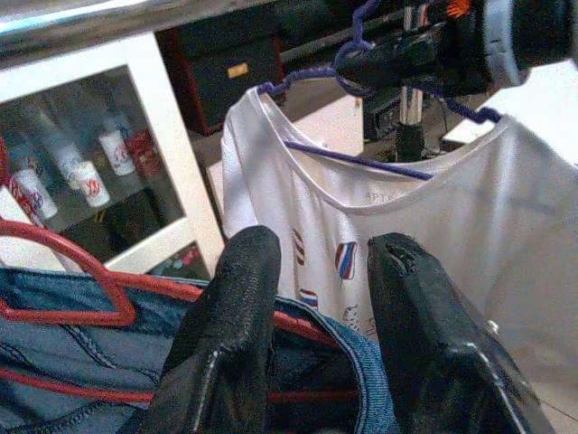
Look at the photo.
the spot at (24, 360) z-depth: 0.206 m
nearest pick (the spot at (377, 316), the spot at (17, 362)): The spot at (377, 316)
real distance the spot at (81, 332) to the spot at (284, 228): 0.272 m
